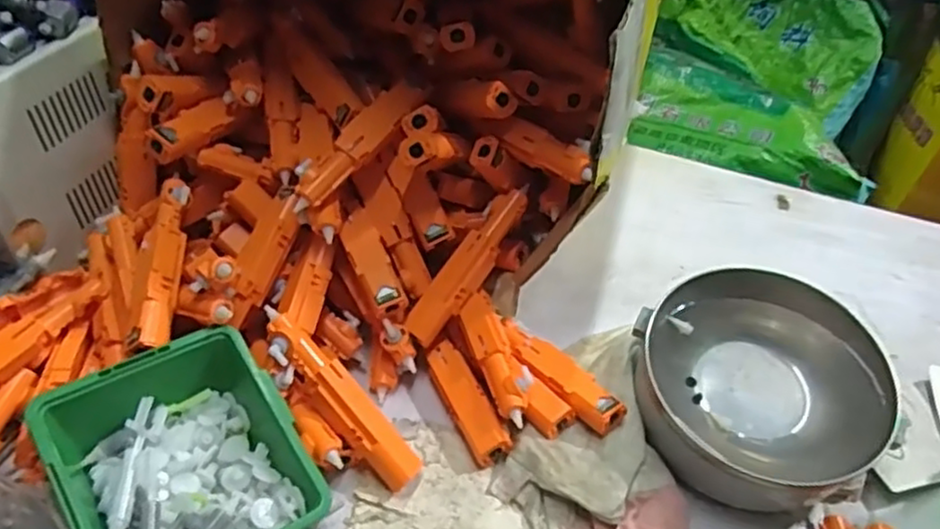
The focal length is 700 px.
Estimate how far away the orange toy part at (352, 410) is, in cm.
40.9
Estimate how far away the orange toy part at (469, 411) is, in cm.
44.5
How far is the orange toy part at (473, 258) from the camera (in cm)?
46.7
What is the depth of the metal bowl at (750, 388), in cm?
43.5
